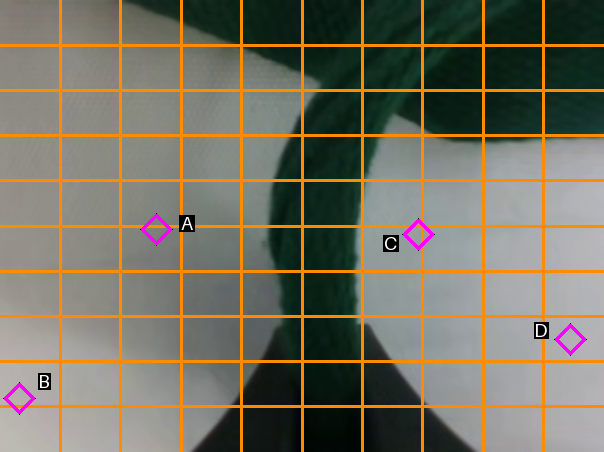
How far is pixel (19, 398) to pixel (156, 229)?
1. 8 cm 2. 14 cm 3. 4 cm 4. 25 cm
1
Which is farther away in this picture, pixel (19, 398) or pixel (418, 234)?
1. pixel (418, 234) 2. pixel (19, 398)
2
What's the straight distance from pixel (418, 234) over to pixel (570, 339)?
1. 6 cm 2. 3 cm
1
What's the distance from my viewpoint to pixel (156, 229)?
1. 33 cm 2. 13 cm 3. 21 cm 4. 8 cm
2
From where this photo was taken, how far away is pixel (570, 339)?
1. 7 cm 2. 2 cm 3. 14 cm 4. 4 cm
3
